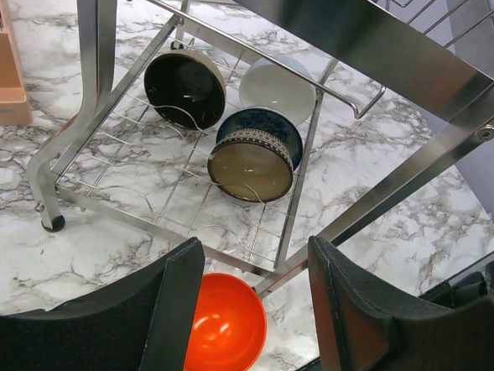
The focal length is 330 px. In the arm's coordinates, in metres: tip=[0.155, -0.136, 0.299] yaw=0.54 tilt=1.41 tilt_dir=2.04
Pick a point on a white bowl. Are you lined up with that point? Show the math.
White bowl: at (269, 85)
Where the gripper would land if it went straight down: (174, 334)
Gap right in the picture ≈ 0.082 m
Gap up in the picture ≈ 0.340 m
Picture right, in the arm's axes = (cos(yaw), sin(yaw)) = (cos(0.54), sin(0.54)) = (0.858, 0.514)
Picture up, in the arm's axes = (-sin(yaw), cos(yaw)) = (-0.514, 0.858)
Move = gap right × picture right + gap up × picture up = 0.082 × (0.858, 0.514) + 0.340 × (-0.514, 0.858) = (-0.104, 0.334) m
Target = tip + move = (0.155, -0.136) + (-0.104, 0.334) = (0.051, 0.198) m
Distance to move = √((-0.104)² + 0.334²) = 0.350 m
Lined up (within 0.02 m)? 0.350 ≥ 0.02, so no
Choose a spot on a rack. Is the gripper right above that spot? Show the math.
Rack: at (178, 202)
Where the gripper would land if it went straight down: (174, 334)
Gap right in the picture ≈ -0.018 m
Gap up in the picture ≈ 0.173 m
Picture right, in the arm's axes = (cos(yaw), sin(yaw)) = (cos(0.54), sin(0.54)) = (0.858, 0.514)
Picture up, in the arm's axes = (-sin(yaw), cos(yaw)) = (-0.514, 0.858)
Move = gap right × picture right + gap up × picture up = -0.018 × (0.858, 0.514) + 0.173 × (-0.514, 0.858) = (-0.104, 0.139) m
Target = tip + move = (0.155, -0.136) + (-0.104, 0.139) = (0.051, 0.003) m
Distance to move = √((-0.104)² + 0.139²) = 0.174 m
Lined up (within 0.02 m)? 0.174 ≥ 0.02, so no
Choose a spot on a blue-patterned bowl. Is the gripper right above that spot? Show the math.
Blue-patterned bowl: at (263, 118)
Where the gripper would land if it went straight down: (174, 334)
Gap right in the picture ≈ 0.062 m
Gap up in the picture ≈ 0.239 m
Picture right, in the arm's axes = (cos(yaw), sin(yaw)) = (cos(0.54), sin(0.54)) = (0.858, 0.514)
Picture up, in the arm's axes = (-sin(yaw), cos(yaw)) = (-0.514, 0.858)
Move = gap right × picture right + gap up × picture up = 0.062 × (0.858, 0.514) + 0.239 × (-0.514, 0.858) = (-0.070, 0.237) m
Target = tip + move = (0.155, -0.136) + (-0.070, 0.237) = (0.085, 0.101) m
Distance to move = √((-0.070)² + 0.237²) = 0.247 m
Lined up (within 0.02 m)? 0.247 ≥ 0.02, so no
